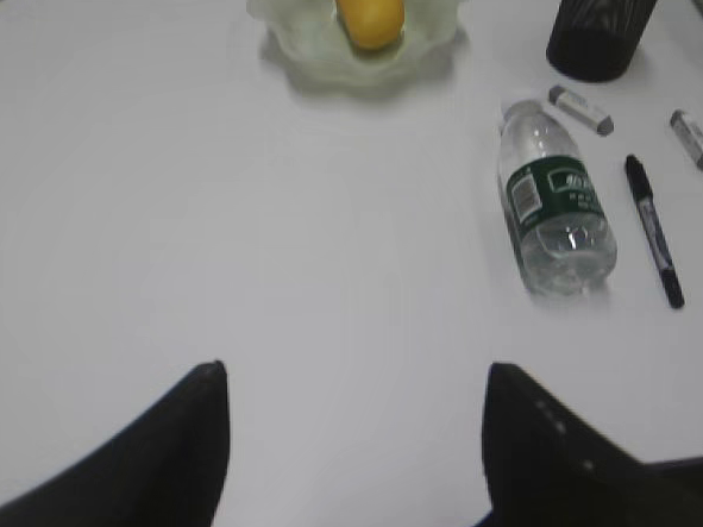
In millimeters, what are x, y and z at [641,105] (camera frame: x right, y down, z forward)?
(262, -143, 535)

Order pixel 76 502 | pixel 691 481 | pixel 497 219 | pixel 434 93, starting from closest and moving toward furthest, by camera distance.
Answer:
pixel 76 502, pixel 691 481, pixel 497 219, pixel 434 93

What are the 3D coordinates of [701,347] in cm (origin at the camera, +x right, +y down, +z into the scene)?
(22.9, 5.5, 39.4)

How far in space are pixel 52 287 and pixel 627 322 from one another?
39.9 centimetres

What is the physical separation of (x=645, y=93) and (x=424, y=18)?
0.22 metres

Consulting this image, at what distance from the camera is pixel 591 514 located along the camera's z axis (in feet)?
0.24

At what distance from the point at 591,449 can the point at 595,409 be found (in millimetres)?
312

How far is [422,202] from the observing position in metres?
0.47

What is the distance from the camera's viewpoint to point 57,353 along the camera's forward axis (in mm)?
385

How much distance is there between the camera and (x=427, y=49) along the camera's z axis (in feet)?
1.69

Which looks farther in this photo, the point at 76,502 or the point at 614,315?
the point at 614,315

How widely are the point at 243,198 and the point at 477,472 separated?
0.869 feet

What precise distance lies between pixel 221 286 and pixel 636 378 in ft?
0.92

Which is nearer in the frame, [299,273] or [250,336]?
[250,336]

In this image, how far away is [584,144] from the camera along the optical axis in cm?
50.5

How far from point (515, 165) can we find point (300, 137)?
0.609 ft

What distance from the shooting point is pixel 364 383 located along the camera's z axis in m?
0.38

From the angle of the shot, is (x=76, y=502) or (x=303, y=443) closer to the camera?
(x=76, y=502)

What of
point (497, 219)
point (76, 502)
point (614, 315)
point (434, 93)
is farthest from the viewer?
point (434, 93)

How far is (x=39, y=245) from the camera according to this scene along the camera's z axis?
1.430 feet

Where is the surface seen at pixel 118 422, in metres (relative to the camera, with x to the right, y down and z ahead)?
(-0.142, 0.097, 0.358)

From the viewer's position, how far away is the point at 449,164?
490mm

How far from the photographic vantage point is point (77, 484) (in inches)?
2.99
